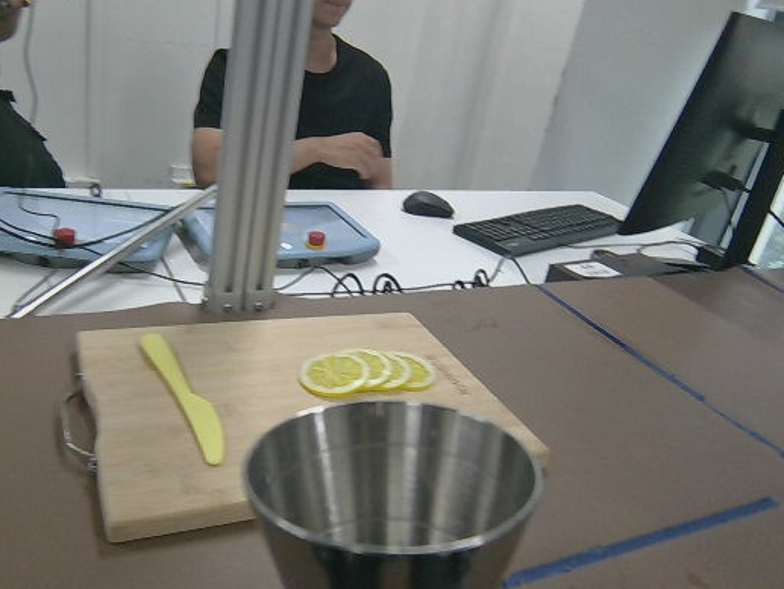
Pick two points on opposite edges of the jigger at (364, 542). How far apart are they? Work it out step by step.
Physical size ≈ 4.0 cm
Edge pixels: (267, 542), (516, 542)
Apparent size = 516 - 267 = 249 px
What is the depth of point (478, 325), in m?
0.772
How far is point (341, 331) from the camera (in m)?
0.674
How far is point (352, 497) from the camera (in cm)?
14.8
